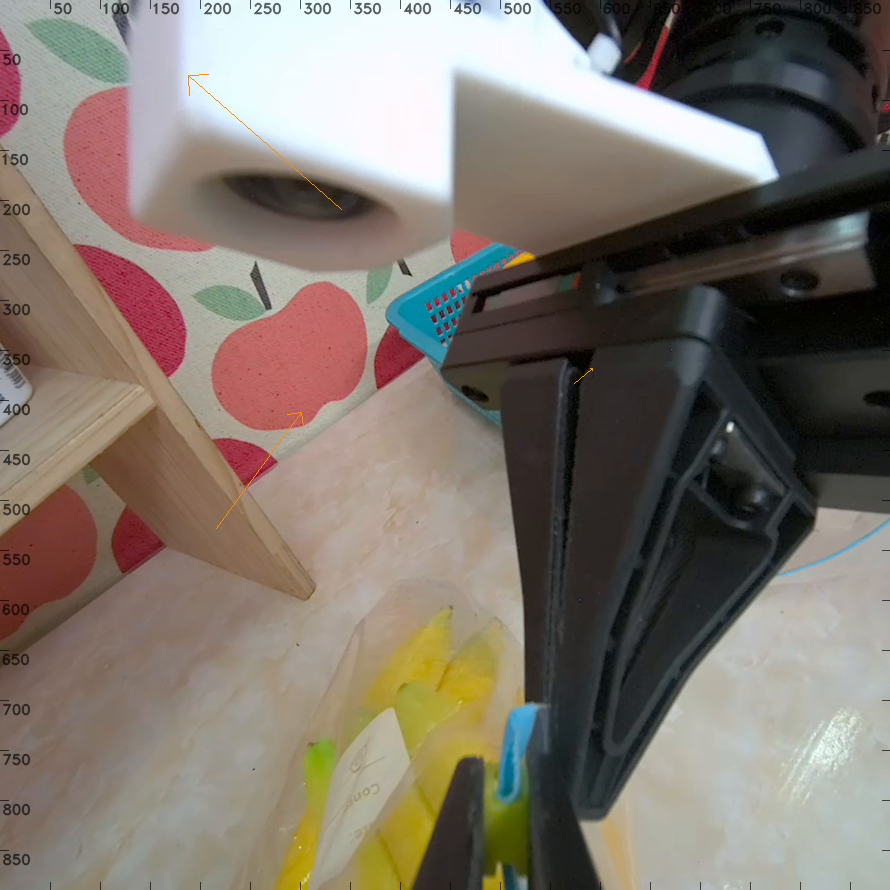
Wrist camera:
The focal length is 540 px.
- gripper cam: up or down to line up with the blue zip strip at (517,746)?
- Up
